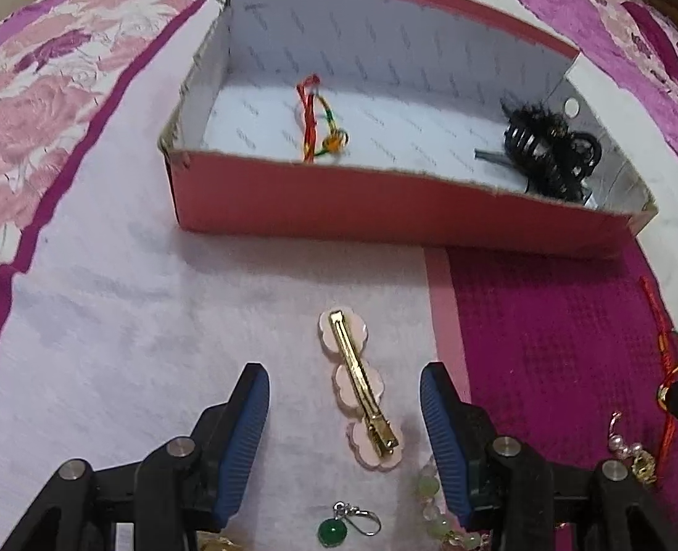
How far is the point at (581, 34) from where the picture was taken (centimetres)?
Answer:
69.9 cm
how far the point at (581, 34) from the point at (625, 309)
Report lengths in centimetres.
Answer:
96.2 cm
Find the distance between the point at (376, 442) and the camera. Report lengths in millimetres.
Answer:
126 mm
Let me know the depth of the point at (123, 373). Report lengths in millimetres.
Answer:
122 mm
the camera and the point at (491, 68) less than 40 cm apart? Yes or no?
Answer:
yes
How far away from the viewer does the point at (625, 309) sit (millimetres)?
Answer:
183 mm
